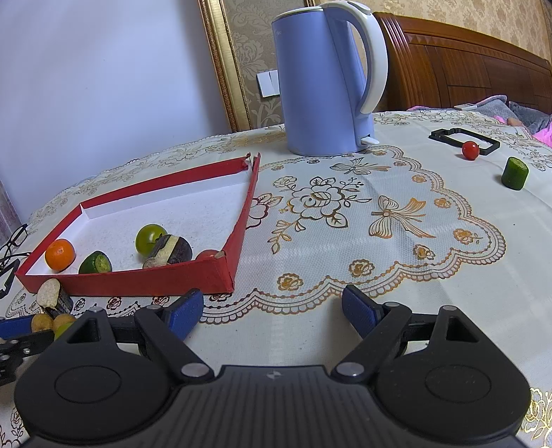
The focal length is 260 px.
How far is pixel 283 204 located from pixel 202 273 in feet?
0.432

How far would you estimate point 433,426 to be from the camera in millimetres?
33

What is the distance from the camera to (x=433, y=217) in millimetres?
208

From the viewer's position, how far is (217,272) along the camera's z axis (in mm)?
172

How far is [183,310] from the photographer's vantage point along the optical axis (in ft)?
0.341

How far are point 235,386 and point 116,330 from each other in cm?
5.5

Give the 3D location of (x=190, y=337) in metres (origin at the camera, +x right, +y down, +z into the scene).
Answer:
(-0.056, 0.074, 0.156)

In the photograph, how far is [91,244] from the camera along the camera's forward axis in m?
0.291

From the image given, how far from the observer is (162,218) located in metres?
0.300

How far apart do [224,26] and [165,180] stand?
671mm

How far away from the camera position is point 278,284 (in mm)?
183

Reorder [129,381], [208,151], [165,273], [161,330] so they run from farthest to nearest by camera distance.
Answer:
[208,151] > [165,273] > [161,330] > [129,381]

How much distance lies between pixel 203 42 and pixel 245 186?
779mm

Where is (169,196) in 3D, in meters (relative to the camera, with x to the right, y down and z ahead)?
(-0.147, -0.038, 0.343)

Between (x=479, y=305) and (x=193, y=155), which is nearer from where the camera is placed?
(x=479, y=305)

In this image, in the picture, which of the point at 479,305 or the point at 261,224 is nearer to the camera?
the point at 479,305

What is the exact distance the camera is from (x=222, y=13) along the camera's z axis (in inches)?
25.33

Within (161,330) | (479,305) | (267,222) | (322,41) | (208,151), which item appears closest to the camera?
(161,330)

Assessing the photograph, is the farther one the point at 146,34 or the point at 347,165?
the point at 146,34

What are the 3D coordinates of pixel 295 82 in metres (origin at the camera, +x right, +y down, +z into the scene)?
(0.027, -0.202, 0.339)

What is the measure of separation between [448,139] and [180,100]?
0.864 m

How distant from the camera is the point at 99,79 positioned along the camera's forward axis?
729mm

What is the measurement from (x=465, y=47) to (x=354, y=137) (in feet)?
3.604
